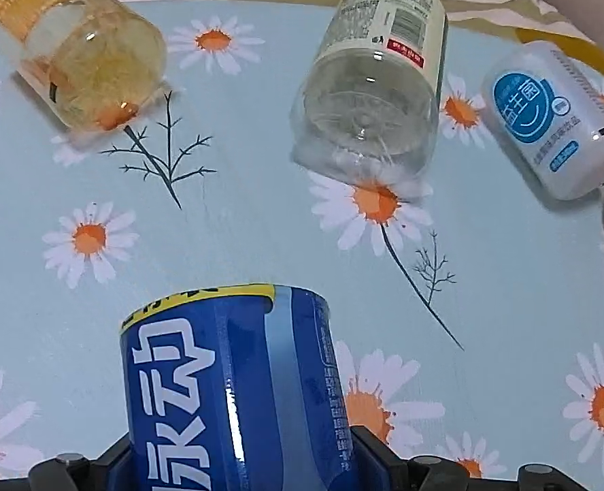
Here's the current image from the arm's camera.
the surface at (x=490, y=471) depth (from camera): 18.4cm
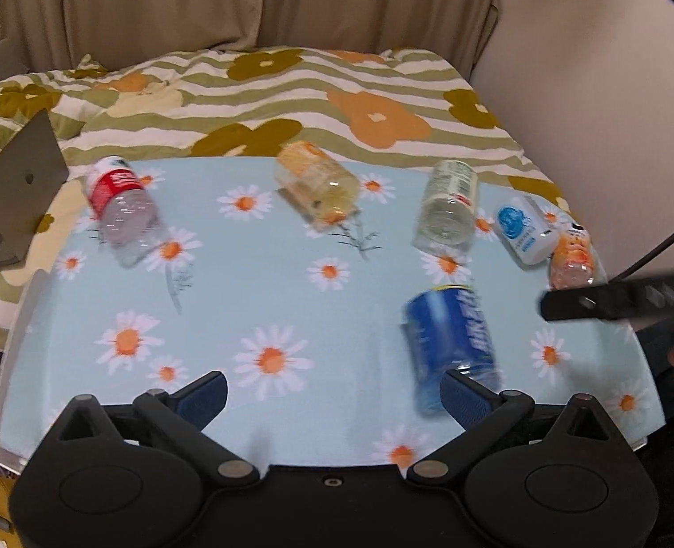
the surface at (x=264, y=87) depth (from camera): 84.9cm
